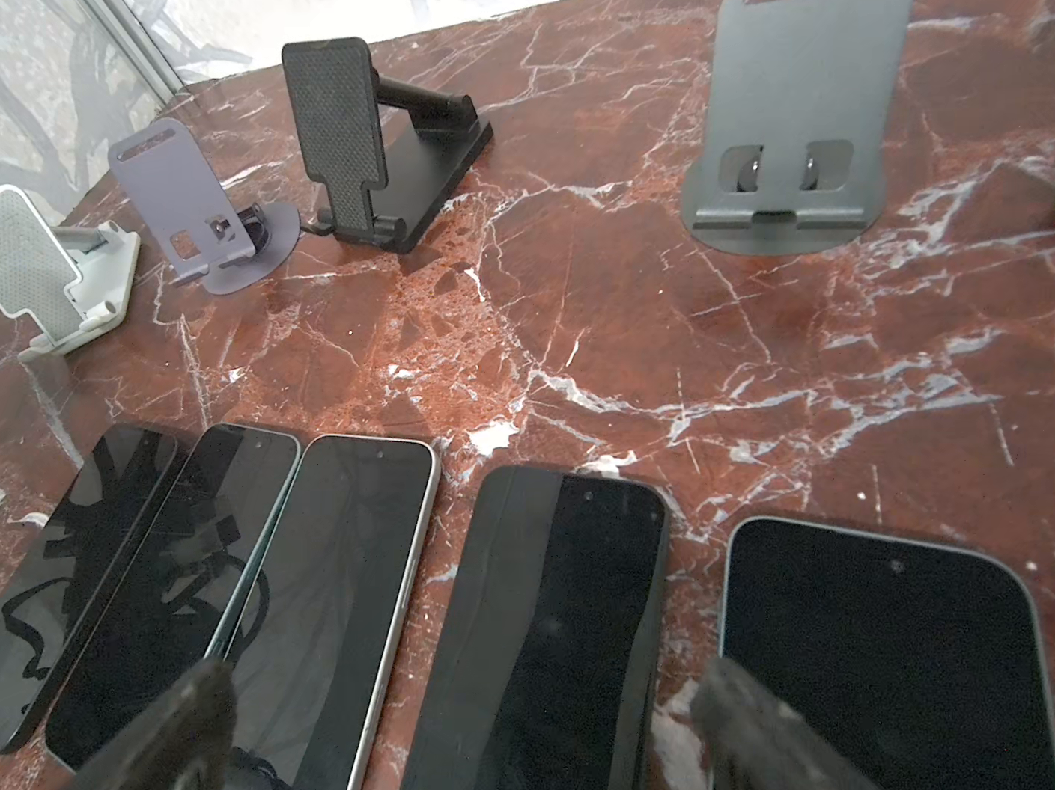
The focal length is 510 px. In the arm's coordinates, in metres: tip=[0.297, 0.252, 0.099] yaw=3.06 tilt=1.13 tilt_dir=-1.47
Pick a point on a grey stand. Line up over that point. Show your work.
Grey stand: pixel (785, 191)
Spot straight below the gripper: (548, 724)
Error right in the picture ≈ 0.119 m
Error up in the picture ≈ 0.162 m
Picture right, in the arm's axes = (cos(yaw), sin(yaw)) = (cos(3.06), sin(3.06)) = (-0.997, 0.082)
Picture up, in the arm's axes = (-sin(yaw), cos(yaw)) = (-0.082, -0.997)
Move = error right × picture right + error up × picture up = 0.119 × (-0.997, 0.082) + 0.162 × (-0.082, -0.997) = (-0.132, -0.152) m
Goal = tip + move = (0.297, 0.252) + (-0.132, -0.152) = (0.165, 0.100) m
Length of the move = √((-0.132)² + (-0.152)²) = 0.201 m
Lined up before moving (within 0.02 m)? 0.201 ≥ 0.02, so no
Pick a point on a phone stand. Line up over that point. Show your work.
Phone stand: pixel (365, 191)
Spot straight below the gripper: (548, 724)
Error right in the picture ≈ -0.070 m
Error up in the picture ≈ 0.246 m
Picture right, in the arm's axes = (cos(yaw), sin(yaw)) = (cos(3.06), sin(3.06)) = (-0.997, 0.082)
Picture up, in the arm's axes = (-sin(yaw), cos(yaw)) = (-0.082, -0.997)
Move = error right × picture right + error up × picture up = -0.070 × (-0.997, 0.082) + 0.246 × (-0.082, -0.997) = (0.050, -0.251) m
Goal = tip + move = (0.297, 0.252) + (0.050, -0.251) = (0.347, 0.001) m
Length of the move = √(0.050² + (-0.251)²) = 0.256 m
Lined up before moving (within 0.02 m)? 0.256 ≥ 0.02, so no
